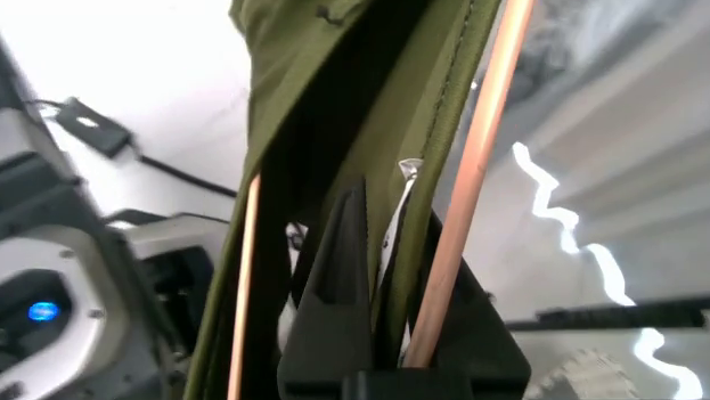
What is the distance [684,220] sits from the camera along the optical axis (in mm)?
1051

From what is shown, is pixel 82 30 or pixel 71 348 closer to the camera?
pixel 71 348

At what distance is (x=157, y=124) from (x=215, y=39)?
39.4cm

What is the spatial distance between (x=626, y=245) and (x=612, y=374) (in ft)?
2.19

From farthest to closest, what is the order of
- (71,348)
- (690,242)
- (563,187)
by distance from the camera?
(563,187) > (690,242) > (71,348)

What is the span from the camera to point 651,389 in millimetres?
1216

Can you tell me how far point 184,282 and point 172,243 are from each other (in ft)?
0.29

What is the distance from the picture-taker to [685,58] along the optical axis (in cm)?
89.1

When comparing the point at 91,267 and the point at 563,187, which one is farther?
the point at 563,187

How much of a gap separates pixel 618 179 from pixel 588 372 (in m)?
0.66

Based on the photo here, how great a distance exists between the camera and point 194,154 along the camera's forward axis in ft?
3.75

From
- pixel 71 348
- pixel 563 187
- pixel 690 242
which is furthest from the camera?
pixel 563 187

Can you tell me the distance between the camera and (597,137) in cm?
116.2

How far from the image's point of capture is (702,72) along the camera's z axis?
0.88 metres

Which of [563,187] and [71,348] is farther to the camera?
[563,187]

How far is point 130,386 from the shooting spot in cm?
30.4

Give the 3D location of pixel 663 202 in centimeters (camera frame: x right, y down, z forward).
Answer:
(91.3, 0.7, 107.3)

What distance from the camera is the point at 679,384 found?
123.1 centimetres

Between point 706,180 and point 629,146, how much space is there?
0.647 feet

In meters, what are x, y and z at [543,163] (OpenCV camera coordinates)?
(0.720, -0.140, 1.399)

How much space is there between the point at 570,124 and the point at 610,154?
159 mm

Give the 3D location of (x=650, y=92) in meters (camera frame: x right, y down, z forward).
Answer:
(0.796, -0.289, 0.981)

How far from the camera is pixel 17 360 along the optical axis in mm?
296
